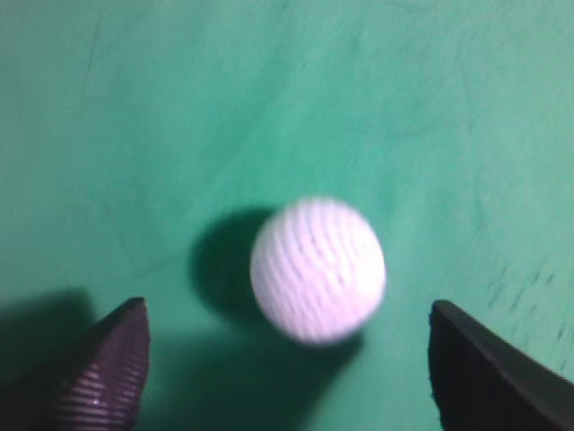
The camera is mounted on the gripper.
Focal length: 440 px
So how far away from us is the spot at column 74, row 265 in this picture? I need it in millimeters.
164 mm
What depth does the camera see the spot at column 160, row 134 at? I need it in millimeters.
169 mm
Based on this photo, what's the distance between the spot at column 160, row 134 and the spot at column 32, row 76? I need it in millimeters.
56 mm
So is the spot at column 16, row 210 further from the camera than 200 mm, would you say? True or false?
false
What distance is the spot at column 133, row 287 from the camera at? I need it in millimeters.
163 mm
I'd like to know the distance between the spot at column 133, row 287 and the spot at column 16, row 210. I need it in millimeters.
54 mm
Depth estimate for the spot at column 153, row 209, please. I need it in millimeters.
166 mm
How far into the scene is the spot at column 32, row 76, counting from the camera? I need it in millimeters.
173 mm
